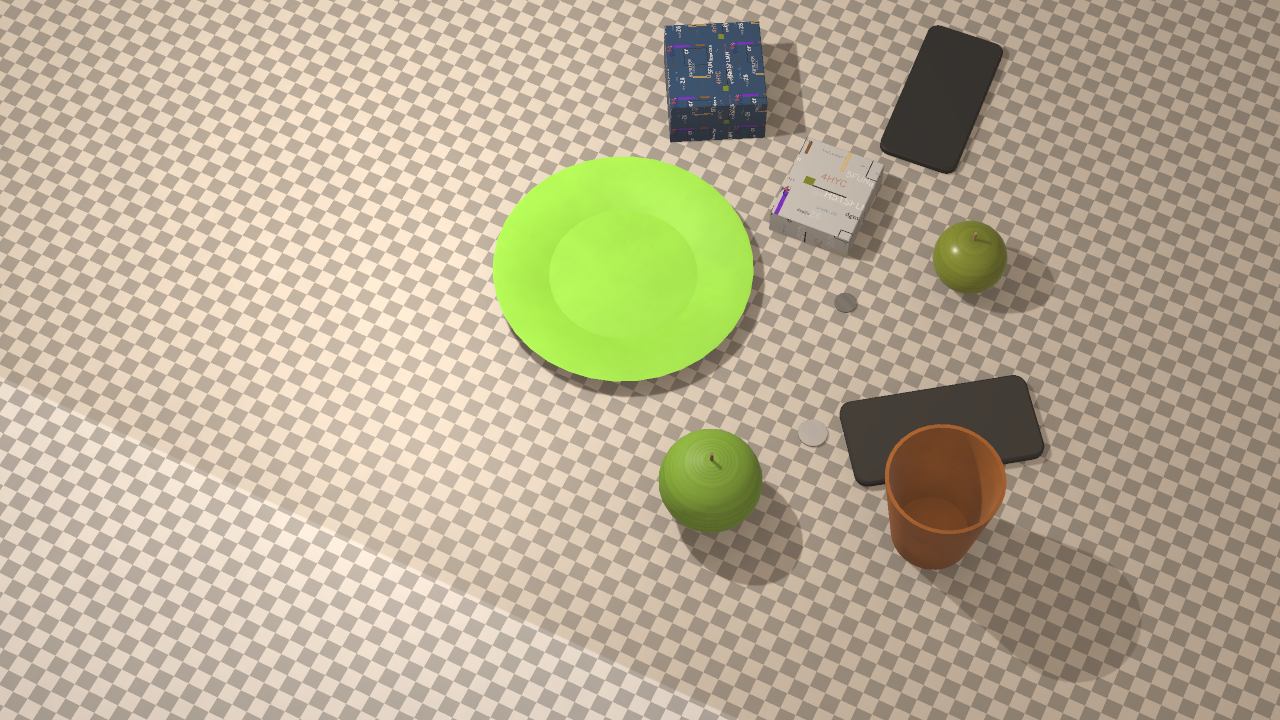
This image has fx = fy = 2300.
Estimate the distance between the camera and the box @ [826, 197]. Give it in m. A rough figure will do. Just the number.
1.9
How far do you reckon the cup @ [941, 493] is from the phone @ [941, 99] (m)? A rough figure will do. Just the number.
0.4
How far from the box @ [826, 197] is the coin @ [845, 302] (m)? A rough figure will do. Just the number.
0.1
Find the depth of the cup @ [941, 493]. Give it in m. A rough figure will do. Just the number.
1.8
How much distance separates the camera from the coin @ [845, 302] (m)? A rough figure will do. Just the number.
1.9
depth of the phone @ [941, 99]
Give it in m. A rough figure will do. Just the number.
2.0
